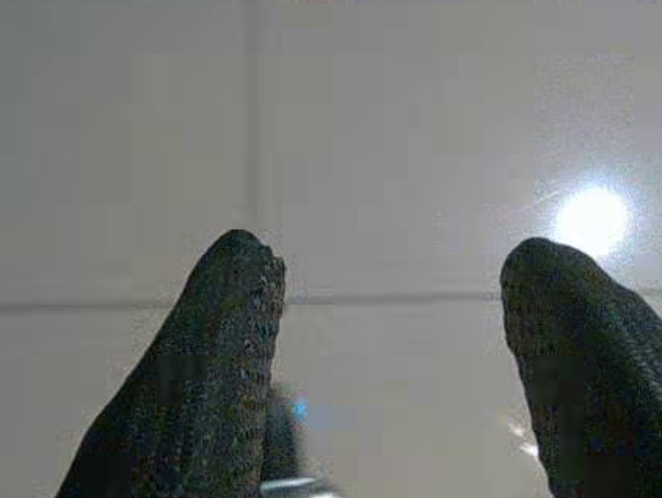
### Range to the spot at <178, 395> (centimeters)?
approximately 6.8 cm

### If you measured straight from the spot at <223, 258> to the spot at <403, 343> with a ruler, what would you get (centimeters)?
approximately 55.6 cm

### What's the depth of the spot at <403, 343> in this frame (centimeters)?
approximately 63.0 cm

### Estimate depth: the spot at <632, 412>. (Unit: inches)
approximately 2.6 in

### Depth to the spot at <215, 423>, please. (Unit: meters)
approximately 0.068 m

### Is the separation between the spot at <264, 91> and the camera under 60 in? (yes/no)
yes

